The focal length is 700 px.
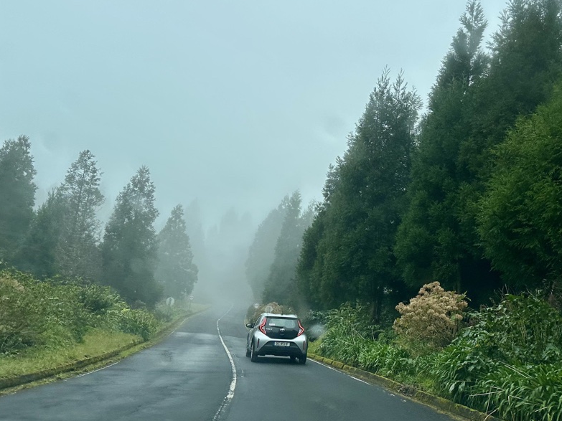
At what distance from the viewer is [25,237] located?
188 ft

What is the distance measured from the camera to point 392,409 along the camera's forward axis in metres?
13.8

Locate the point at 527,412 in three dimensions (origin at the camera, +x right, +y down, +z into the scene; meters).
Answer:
(4.07, 3.35, 11.39)

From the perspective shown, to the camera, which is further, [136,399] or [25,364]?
[25,364]

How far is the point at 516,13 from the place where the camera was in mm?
24227

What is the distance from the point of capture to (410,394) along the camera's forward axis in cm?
1701

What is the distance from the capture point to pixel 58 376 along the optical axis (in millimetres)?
17713

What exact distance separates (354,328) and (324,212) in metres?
14.8

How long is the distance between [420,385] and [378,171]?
18.6 metres

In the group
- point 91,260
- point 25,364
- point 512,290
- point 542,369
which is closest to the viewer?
point 542,369

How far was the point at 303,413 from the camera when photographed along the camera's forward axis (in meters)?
12.4

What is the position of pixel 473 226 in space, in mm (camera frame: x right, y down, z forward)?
(6694, 582, 23819)

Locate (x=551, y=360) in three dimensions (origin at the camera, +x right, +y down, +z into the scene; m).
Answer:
(5.15, 2.86, 13.03)

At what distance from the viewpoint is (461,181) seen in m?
25.4

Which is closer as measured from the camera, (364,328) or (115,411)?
(115,411)

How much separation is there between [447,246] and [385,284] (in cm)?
877

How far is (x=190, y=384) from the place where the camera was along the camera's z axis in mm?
16554

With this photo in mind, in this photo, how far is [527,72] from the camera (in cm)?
2297

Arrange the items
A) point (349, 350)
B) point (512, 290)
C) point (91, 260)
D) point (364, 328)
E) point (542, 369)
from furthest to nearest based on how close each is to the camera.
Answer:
point (91, 260) > point (364, 328) > point (349, 350) > point (512, 290) > point (542, 369)

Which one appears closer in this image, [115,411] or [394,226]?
[115,411]

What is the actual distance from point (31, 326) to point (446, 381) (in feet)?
38.6

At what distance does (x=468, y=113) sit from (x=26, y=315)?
16.3 metres

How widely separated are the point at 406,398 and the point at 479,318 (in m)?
3.21
